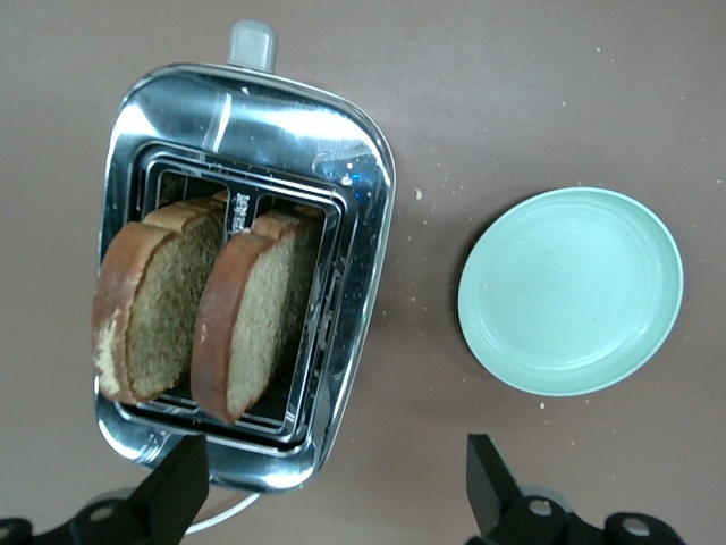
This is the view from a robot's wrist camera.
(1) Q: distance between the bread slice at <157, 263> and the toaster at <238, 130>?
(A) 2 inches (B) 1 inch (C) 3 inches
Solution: C
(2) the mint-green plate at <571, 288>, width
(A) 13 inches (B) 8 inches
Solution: B
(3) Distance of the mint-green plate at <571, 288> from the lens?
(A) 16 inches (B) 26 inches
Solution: A
